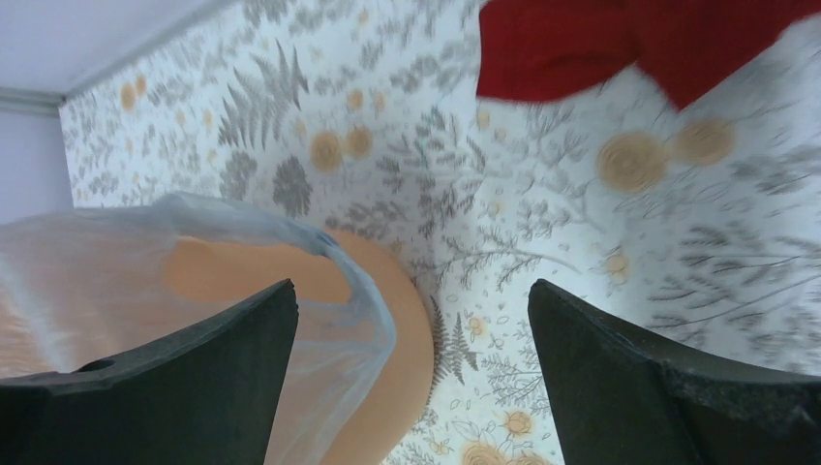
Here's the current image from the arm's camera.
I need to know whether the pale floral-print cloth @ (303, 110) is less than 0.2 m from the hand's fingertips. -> Nope.
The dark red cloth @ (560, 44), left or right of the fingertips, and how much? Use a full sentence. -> Compared with the fingertips, the dark red cloth @ (560, 44) sits off to the side by 9.1 cm to the right.
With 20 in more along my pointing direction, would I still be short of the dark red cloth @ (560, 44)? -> Nope.
